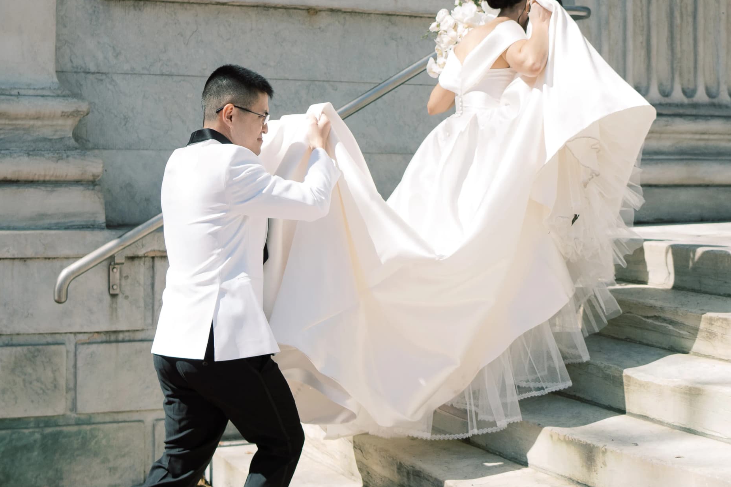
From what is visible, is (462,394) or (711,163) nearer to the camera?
(462,394)

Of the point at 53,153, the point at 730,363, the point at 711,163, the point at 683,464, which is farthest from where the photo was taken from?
the point at 711,163

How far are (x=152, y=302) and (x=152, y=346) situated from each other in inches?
42.3

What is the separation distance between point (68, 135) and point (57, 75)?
1.23ft

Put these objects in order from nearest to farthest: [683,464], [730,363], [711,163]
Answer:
[683,464]
[730,363]
[711,163]

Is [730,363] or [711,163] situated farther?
[711,163]

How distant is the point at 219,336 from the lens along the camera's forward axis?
394 cm

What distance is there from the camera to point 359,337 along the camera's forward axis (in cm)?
451

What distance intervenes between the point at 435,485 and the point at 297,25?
3526 millimetres

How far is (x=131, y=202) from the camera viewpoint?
268 inches

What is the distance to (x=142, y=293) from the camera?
6118 millimetres

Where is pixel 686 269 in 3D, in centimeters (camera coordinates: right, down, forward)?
(144, 12, 530)

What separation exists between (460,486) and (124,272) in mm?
2492

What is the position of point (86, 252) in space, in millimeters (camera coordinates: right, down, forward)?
(-1333, 34, 6022)

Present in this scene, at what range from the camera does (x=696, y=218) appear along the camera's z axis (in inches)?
303

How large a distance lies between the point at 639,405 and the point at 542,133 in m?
1.15

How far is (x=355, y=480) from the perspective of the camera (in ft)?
16.7

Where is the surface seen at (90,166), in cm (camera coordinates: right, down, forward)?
(-140, -40, 639)

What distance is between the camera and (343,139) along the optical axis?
15.3ft

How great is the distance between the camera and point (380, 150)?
23.8ft

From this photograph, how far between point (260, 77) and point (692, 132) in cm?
427

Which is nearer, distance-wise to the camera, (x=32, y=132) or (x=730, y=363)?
(x=730, y=363)

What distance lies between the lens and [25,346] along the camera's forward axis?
5.98 m
